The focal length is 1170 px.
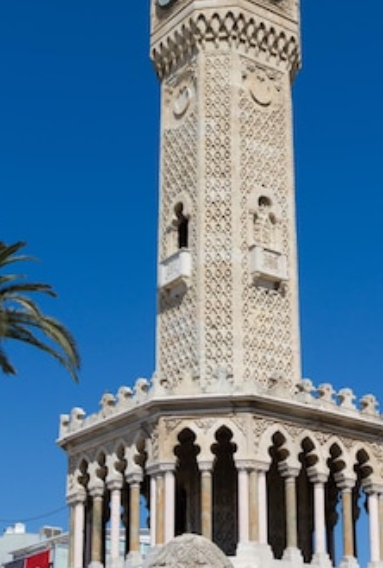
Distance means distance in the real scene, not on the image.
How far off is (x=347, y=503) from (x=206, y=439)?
4076 millimetres

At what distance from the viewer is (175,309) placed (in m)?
30.9

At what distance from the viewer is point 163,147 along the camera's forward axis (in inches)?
1311

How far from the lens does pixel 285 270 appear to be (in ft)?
102

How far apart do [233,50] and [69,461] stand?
12060 mm

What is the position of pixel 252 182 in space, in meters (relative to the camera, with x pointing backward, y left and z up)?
(-31.39, -1.65, 2.74)

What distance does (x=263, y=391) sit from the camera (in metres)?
27.6

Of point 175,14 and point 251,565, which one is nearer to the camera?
point 251,565

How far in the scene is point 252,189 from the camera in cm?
3133

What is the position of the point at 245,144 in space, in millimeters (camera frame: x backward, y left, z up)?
(-31616, -1474, 3792)

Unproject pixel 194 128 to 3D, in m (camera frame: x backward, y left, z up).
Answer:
(-31.97, -0.07, 4.26)

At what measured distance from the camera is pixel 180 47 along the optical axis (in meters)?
33.2

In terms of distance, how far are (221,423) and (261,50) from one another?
11476 millimetres

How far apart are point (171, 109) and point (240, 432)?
34.7 ft

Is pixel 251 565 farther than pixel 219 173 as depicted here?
No

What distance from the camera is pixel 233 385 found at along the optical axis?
90.3 ft

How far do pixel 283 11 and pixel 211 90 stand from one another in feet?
12.7

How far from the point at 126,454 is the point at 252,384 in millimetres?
3757

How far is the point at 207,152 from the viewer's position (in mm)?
31386

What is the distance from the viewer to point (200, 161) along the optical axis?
31.3m
